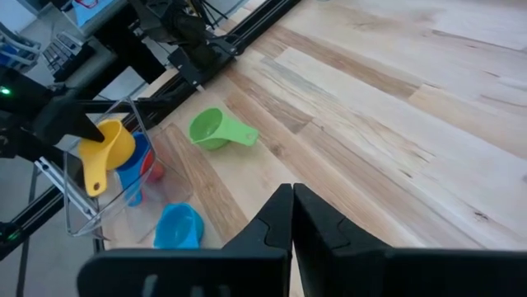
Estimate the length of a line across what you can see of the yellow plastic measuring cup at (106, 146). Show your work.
Physical span ~ 9.3 cm
Opposite edges: (84, 176), (122, 126)
Apparent span = sqrt((122 - 84)**2 + (176 - 126)**2) = 63 px
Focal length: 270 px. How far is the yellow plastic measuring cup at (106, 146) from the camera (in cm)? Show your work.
Depth = focal length * physical span / apparent span = 270 * 9.3 / 63 = 39.9 cm
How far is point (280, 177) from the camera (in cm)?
37.7
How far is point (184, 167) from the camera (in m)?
0.477
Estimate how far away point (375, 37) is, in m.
0.446
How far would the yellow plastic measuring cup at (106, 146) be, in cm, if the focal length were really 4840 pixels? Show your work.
Depth = focal length * physical span / apparent span = 4840 * 9.3 / 63 = 714.5 cm
